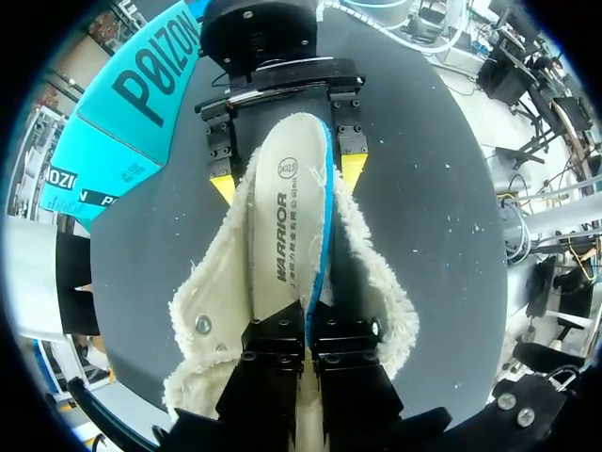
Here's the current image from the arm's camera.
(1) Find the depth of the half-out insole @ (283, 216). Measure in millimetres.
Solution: 105
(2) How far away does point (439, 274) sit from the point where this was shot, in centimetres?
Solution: 14.5
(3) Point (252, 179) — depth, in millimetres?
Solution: 126
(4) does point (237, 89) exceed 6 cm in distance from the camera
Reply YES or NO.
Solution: YES
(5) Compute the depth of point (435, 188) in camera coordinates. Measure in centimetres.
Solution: 15.5
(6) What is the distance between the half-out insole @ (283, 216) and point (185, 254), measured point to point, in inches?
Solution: 5.4
